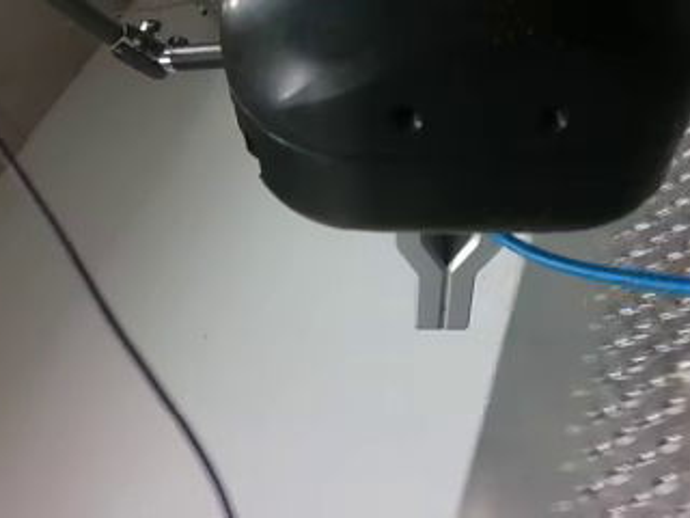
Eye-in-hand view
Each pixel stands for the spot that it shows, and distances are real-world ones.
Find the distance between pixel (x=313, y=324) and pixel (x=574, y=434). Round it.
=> ~108 cm
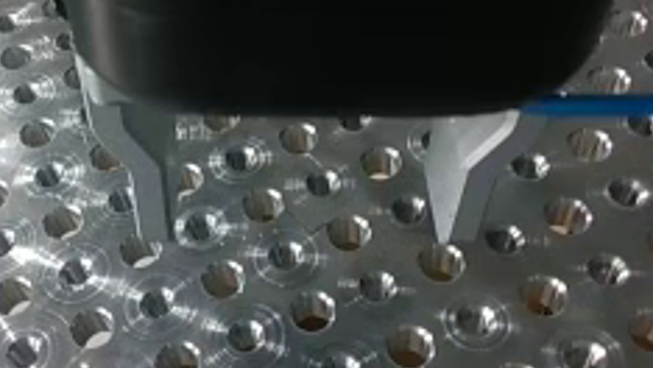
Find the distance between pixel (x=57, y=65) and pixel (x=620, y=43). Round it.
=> ~14 cm
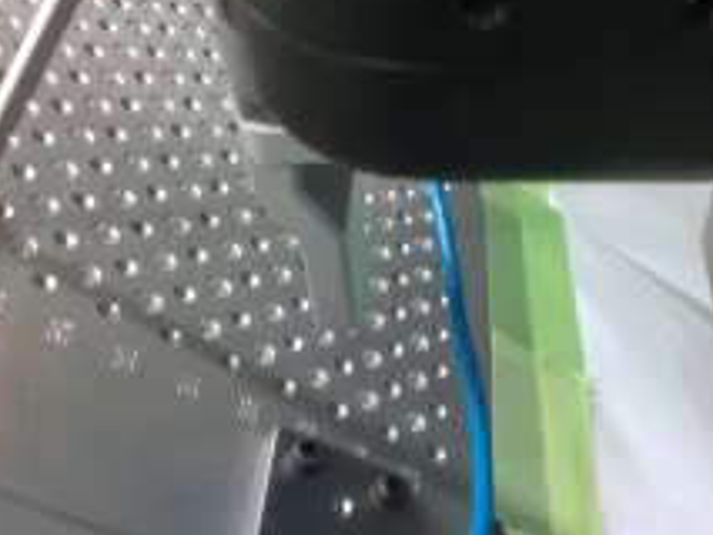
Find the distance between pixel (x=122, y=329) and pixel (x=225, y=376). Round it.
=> ~3 cm
